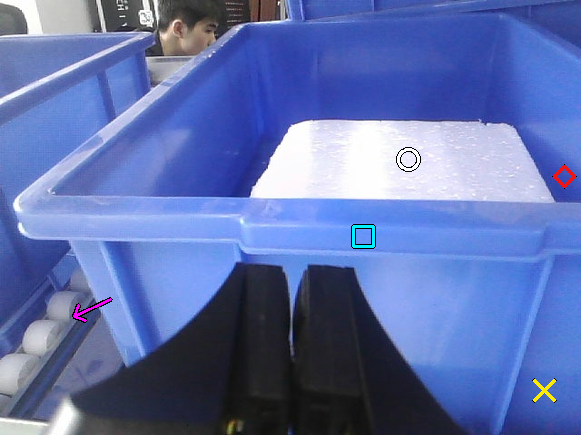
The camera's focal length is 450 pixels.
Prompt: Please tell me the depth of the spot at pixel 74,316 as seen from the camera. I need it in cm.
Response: 37.9 cm from the camera.

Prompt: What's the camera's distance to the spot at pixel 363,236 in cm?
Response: Looks like 17.4 cm.

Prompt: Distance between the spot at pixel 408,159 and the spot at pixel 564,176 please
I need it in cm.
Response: Estimated: 12.6 cm.

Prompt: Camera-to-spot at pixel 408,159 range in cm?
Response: About 42.3 cm.

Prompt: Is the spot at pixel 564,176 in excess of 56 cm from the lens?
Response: no

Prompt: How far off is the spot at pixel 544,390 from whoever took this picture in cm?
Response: I'd say 23.8 cm.

